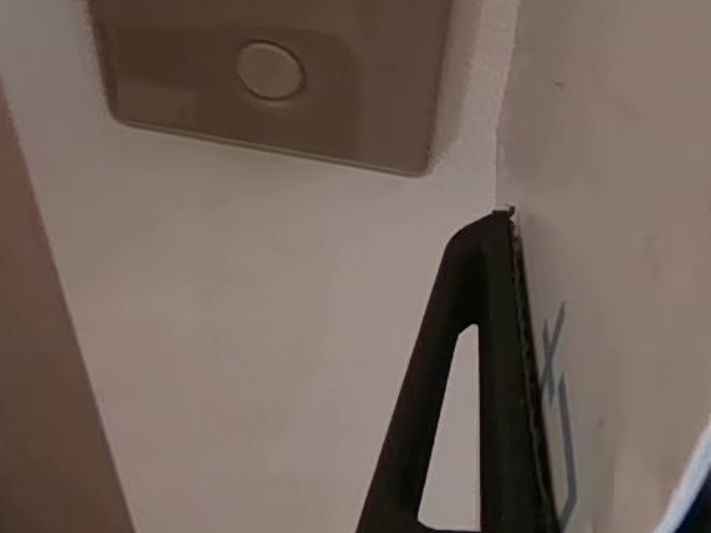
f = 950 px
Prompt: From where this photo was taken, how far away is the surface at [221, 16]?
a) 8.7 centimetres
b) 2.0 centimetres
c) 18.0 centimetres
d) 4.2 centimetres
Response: c

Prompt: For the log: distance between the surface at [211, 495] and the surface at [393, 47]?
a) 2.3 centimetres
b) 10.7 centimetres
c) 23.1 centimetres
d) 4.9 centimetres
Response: c

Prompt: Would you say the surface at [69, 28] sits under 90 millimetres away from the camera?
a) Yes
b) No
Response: b

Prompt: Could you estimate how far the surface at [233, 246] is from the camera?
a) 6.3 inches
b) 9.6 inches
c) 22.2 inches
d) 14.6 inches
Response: b

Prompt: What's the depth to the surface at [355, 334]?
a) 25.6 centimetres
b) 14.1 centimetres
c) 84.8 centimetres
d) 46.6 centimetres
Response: a

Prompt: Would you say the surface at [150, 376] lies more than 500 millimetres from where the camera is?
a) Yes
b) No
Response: b

